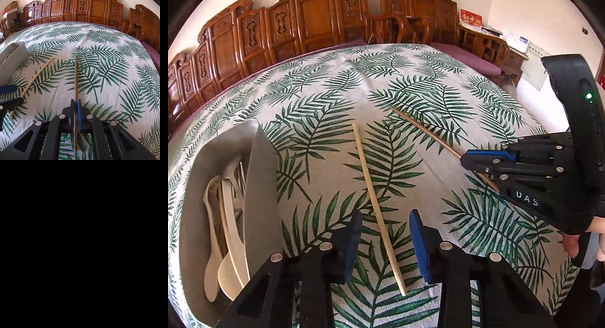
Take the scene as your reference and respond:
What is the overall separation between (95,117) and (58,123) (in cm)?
4.2

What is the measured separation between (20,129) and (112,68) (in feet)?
0.824

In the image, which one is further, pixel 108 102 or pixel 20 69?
pixel 20 69

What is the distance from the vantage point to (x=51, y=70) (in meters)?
0.170

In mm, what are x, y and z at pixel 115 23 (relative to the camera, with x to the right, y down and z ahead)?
(523, -810, 776)

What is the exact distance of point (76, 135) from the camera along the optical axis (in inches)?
3.67

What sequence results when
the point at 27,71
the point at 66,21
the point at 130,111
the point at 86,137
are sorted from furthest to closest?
the point at 66,21, the point at 27,71, the point at 130,111, the point at 86,137

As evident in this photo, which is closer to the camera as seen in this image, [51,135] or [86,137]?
[51,135]

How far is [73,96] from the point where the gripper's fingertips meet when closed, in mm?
15

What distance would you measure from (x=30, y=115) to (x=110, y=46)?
0.315 m

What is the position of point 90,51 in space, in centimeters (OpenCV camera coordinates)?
(3.1, -8.5, 21.5)

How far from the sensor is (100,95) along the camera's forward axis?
139 millimetres

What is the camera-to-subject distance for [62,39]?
0.266 metres

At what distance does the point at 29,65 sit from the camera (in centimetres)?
18.2

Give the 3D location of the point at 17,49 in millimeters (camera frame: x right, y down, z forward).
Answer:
(-181, -92, 153)

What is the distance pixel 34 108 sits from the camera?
11.8 centimetres

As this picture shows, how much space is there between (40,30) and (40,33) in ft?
0.327

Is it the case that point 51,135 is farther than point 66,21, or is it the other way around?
point 66,21

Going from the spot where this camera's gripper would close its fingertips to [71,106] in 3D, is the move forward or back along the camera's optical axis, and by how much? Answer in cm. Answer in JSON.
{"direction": "back", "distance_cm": 2.9}

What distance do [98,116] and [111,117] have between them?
25mm

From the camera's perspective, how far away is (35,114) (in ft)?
0.363

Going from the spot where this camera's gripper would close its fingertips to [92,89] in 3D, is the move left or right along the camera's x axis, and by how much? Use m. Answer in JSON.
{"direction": "right", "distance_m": 0.030}

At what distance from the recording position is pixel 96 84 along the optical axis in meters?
0.153

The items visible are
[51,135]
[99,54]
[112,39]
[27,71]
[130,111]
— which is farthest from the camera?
[112,39]

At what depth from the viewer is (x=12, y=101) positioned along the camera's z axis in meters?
0.083

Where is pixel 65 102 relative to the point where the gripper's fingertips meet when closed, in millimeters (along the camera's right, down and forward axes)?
(-19, -3, 2)

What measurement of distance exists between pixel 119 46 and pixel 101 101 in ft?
0.835
